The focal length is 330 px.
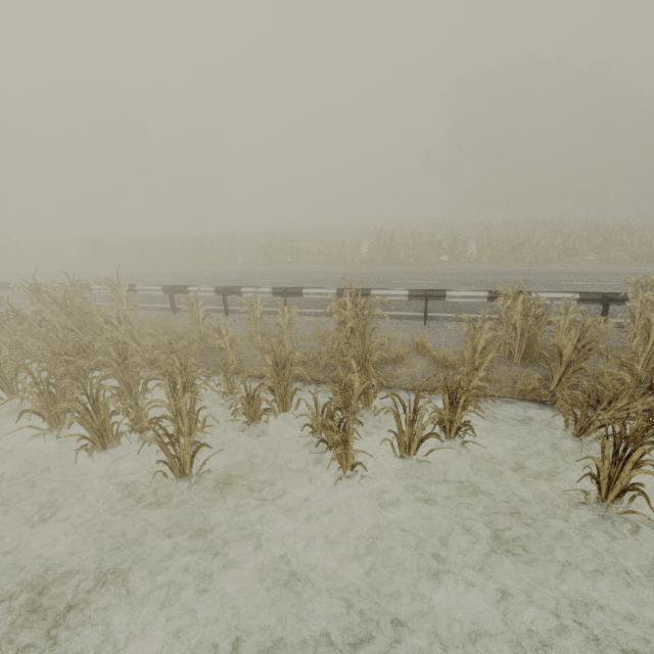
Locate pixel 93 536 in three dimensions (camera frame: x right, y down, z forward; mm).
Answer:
(-3068, 2759, 4297)

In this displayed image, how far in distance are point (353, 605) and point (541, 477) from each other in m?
3.32

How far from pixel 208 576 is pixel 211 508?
97cm

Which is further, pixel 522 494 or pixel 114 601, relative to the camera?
pixel 522 494

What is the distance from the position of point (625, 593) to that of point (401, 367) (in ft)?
13.6

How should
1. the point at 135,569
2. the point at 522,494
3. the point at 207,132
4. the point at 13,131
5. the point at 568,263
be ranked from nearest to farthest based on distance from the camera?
1. the point at 135,569
2. the point at 522,494
3. the point at 568,263
4. the point at 13,131
5. the point at 207,132

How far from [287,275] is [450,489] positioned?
39.4 ft

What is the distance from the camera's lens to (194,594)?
359 centimetres

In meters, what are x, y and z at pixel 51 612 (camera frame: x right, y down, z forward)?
(-2.94, 3.05, 3.49)

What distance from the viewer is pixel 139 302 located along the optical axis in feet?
39.3

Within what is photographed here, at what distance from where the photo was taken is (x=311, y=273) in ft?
50.8

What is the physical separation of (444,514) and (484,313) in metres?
3.20

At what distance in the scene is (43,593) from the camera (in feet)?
12.1

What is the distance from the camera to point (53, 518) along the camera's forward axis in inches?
181

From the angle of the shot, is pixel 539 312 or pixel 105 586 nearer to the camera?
pixel 105 586

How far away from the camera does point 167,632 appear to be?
10.8 ft

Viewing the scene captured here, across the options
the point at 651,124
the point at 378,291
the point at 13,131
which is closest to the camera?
the point at 378,291

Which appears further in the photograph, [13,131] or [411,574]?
[13,131]

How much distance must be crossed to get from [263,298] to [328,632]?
949 cm

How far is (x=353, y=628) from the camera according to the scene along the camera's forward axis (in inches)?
127

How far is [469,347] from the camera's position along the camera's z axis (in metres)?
4.98
